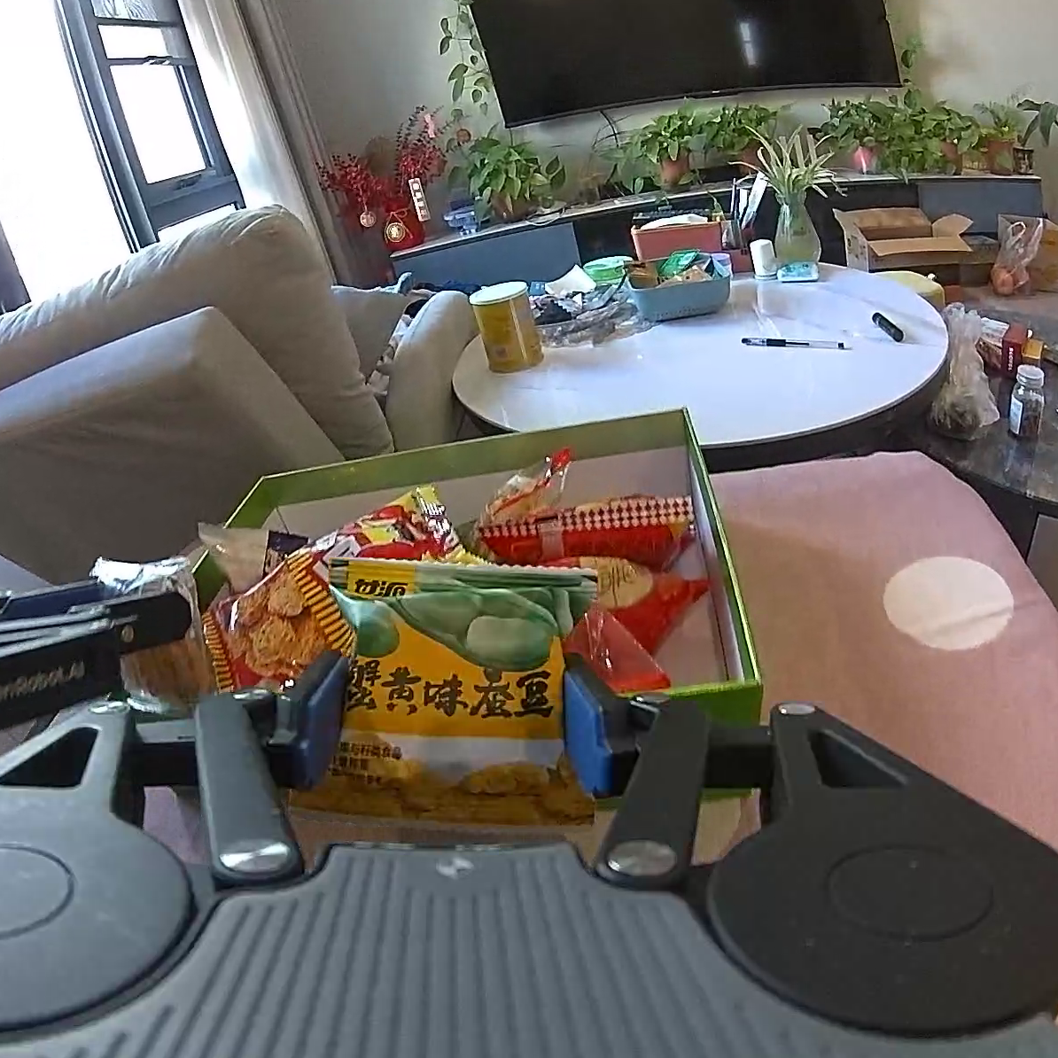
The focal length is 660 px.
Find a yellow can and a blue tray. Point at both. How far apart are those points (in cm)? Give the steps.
Yellow can: pixel (507, 327), depth ≈ 90.4 cm
Blue tray: pixel (678, 292), depth ≈ 91.3 cm
Gap in the image plane ≈ 27.1 cm
Depth gap = 91.3 − 90.4 = 0.9 cm
Distance = √(gap in the image plane² + depth gap²) = √(27.1² + 0.9²) = 27.1 cm
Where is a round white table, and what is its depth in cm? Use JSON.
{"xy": [708, 372], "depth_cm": 76.1}
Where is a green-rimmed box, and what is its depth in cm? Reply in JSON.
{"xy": [725, 558], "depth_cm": 23.9}
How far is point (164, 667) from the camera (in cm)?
20.9
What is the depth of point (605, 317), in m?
0.979
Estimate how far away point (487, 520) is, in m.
0.298
